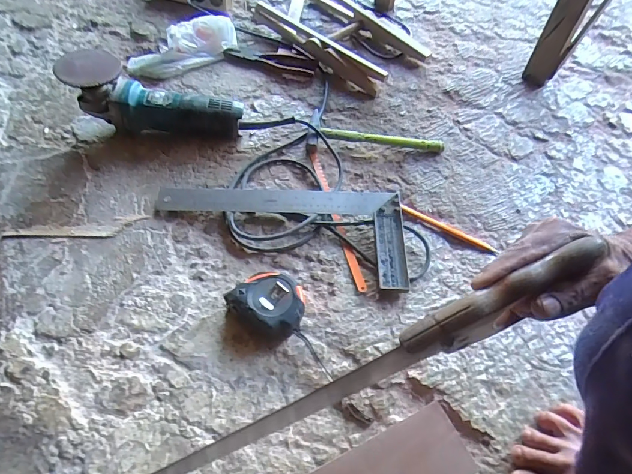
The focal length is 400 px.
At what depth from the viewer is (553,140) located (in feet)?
2.413

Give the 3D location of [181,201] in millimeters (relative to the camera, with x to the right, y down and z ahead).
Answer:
(-195, -52, 571)

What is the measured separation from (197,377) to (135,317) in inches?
4.35

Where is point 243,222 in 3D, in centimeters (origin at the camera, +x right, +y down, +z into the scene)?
(-10.6, -2.1, 57.6)

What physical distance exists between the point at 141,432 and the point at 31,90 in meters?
0.644

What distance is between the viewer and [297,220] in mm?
578

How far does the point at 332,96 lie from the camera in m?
0.788

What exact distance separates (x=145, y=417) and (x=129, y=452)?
3.3cm

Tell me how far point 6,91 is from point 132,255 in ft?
1.469

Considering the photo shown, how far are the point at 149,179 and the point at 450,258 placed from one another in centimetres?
46.7

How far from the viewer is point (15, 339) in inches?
17.53

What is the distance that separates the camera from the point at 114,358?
0.449 m

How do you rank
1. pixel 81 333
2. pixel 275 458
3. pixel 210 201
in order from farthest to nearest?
pixel 210 201, pixel 81 333, pixel 275 458

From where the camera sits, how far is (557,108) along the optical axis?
2.580 ft

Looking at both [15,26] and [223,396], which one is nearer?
[223,396]

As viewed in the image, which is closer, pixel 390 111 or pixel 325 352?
pixel 325 352

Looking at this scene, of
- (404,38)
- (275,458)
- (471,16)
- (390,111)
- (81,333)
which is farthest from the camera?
(471,16)

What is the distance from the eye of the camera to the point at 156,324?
476 millimetres

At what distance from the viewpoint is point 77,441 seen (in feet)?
1.288

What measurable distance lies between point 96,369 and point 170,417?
103 mm

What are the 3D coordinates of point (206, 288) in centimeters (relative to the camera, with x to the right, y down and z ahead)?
(-14.2, 6.7, 51.3)

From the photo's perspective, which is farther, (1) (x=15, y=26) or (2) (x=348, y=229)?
(1) (x=15, y=26)

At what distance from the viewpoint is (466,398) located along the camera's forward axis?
1.479 ft
